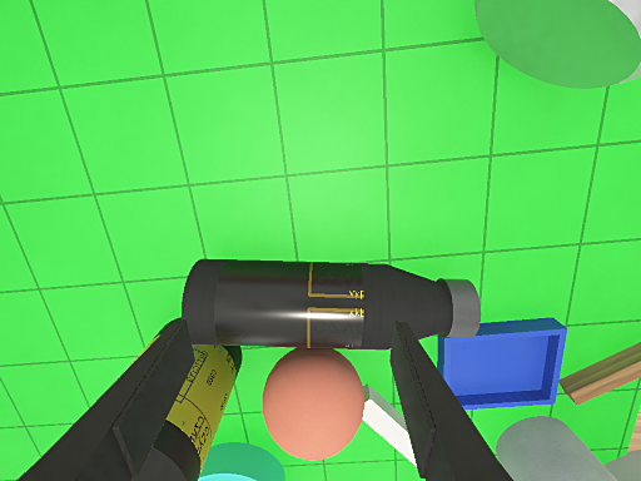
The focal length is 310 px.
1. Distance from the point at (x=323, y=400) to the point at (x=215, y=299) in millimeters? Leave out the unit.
70
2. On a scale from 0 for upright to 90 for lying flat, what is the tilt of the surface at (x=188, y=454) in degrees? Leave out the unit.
0
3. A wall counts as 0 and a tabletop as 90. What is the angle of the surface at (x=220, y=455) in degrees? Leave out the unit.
2
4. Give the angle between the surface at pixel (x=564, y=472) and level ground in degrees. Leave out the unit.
88
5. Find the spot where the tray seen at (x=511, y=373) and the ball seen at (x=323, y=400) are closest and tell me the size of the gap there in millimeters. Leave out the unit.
52
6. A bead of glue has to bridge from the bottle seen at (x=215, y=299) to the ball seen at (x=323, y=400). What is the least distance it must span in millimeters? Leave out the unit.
6
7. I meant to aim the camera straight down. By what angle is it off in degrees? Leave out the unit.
18
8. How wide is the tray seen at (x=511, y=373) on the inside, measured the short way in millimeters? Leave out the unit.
48
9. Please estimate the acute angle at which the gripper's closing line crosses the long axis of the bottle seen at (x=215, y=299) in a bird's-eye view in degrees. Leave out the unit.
1
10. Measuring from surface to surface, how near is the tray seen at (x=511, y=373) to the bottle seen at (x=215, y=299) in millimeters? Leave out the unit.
12
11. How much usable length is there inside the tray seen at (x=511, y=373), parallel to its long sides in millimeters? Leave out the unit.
61
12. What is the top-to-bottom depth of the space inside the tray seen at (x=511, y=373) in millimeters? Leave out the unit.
8
